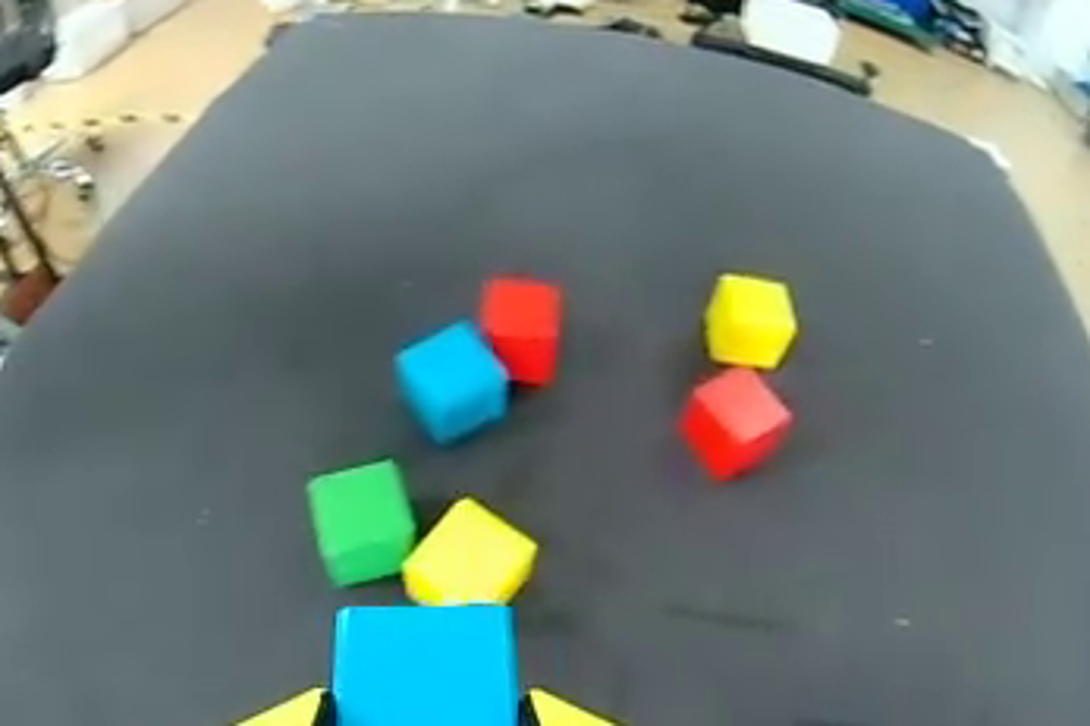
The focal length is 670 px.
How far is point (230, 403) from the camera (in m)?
0.283
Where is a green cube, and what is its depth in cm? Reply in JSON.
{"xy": [362, 520], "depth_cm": 22.0}
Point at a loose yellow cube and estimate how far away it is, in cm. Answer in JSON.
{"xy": [469, 554], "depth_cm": 21.3}
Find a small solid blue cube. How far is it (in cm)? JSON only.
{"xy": [422, 702], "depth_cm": 9.9}
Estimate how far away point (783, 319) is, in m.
0.268
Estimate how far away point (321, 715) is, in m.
0.096
